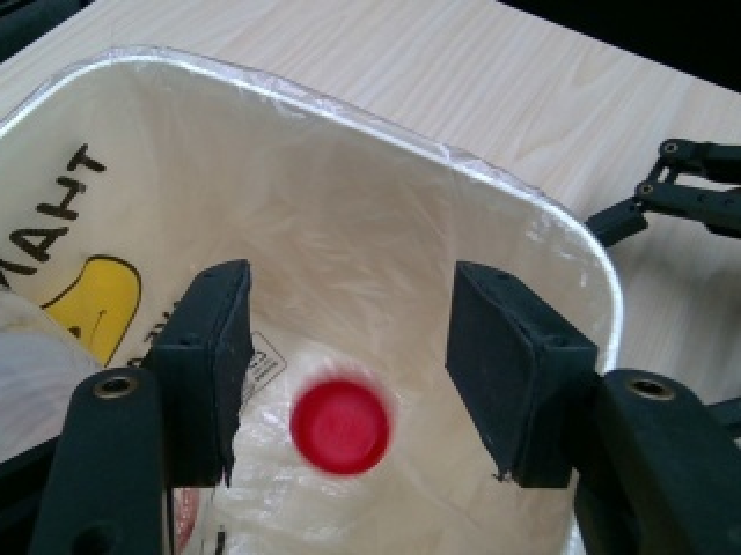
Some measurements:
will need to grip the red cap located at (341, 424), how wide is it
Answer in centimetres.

4.6 cm

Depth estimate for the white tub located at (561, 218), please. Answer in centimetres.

11.6 cm

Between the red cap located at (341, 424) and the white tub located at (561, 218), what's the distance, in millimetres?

144 mm

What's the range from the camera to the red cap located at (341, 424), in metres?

0.228 m

